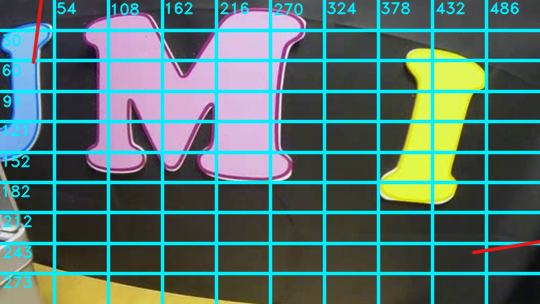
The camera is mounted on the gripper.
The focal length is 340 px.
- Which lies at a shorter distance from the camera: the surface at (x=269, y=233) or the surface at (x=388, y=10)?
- The surface at (x=388, y=10)
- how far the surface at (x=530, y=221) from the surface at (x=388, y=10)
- 58.2 centimetres
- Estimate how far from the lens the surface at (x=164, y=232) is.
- 57.9 centimetres
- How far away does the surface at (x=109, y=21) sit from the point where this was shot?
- 46.0 centimetres
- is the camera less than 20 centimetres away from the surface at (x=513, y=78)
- No
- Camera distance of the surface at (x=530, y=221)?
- 55.3 centimetres
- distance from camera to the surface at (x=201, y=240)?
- 58.4 centimetres
